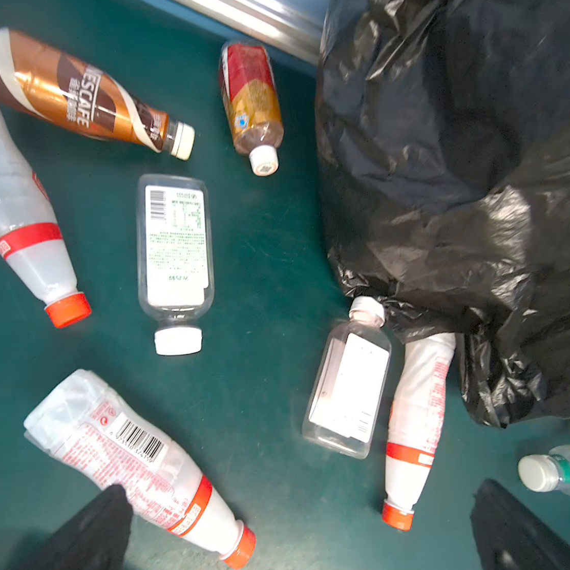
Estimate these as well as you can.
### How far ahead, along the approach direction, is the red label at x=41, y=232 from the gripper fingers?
approx. 8.1 inches

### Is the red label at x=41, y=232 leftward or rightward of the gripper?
left

